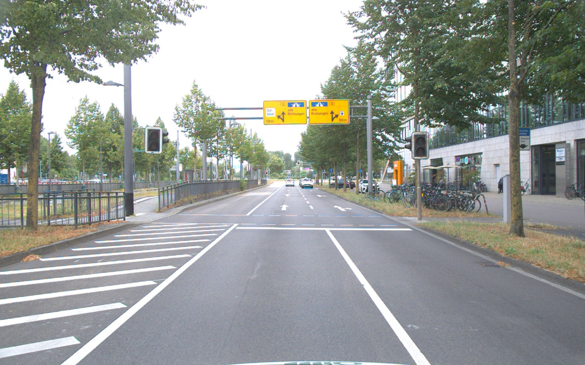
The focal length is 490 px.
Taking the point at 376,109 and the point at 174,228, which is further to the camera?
the point at 376,109

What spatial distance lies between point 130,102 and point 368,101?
21488 mm

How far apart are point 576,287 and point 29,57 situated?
10.6m

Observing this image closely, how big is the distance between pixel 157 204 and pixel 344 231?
41.9 ft

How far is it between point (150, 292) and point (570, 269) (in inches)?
248

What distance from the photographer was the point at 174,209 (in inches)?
867

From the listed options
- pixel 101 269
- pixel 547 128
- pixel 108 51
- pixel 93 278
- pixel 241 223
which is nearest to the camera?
pixel 93 278

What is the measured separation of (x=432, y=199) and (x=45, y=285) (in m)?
18.2

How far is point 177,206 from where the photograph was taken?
77.2ft

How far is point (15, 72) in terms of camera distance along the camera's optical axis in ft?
35.3

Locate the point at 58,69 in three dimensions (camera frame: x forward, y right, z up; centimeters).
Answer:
(987, -480, 211)

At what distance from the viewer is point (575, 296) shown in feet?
21.7

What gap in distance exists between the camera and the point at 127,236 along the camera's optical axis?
12836 mm

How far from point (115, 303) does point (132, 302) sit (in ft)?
0.70

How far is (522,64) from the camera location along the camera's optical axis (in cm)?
1266

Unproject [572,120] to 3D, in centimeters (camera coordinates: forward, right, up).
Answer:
(3281, 1837, 378)

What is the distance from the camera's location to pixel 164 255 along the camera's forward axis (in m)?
9.64

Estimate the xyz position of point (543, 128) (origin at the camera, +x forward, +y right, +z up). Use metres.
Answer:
(36.24, 18.13, 3.57)

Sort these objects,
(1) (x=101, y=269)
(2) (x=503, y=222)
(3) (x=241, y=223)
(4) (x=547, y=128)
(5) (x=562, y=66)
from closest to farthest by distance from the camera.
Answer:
(1) (x=101, y=269)
(5) (x=562, y=66)
(2) (x=503, y=222)
(3) (x=241, y=223)
(4) (x=547, y=128)

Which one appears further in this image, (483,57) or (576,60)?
(483,57)

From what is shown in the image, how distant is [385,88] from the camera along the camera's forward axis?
42021mm

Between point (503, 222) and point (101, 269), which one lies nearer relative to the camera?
point (101, 269)

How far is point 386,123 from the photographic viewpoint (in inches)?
1642
